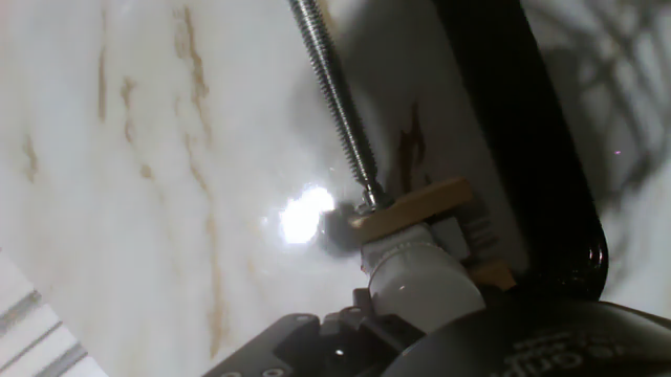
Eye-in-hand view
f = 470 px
1. How wide is the wooden block at (427, 202) where the fingers would close on it (cm)?
1.6 centimeters
2. How long would the wooden block at (427, 202) be if I held it up to a ruler (cm)?
7.3 centimeters
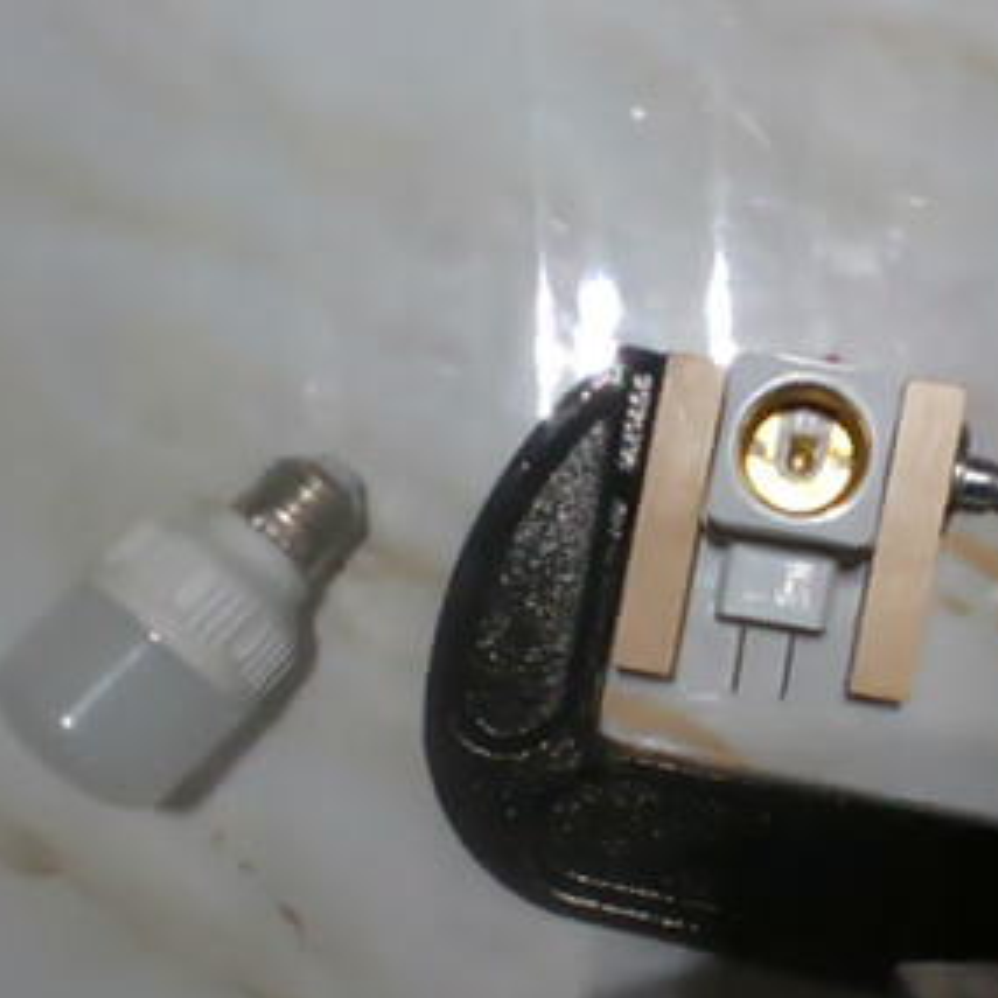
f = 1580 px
3. How wide is the bulb at (162, 649) where the fingers would close on it (cm)?
4.7 centimeters
4. How long would the bulb at (162, 649) be if I held it up to a ruler (cm)?
9.4 centimeters
